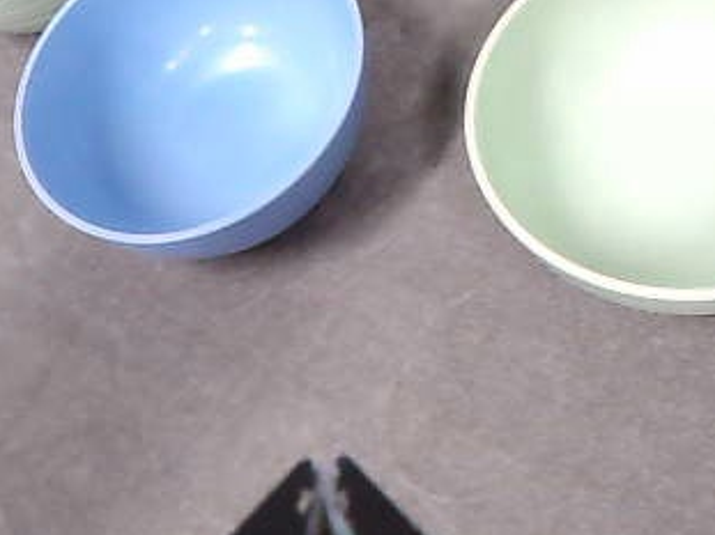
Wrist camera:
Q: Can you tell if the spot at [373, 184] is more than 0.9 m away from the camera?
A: No
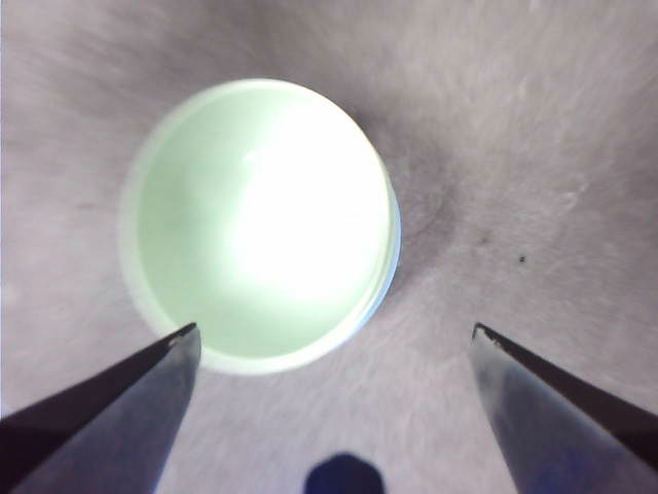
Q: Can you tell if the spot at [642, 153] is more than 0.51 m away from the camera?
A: No
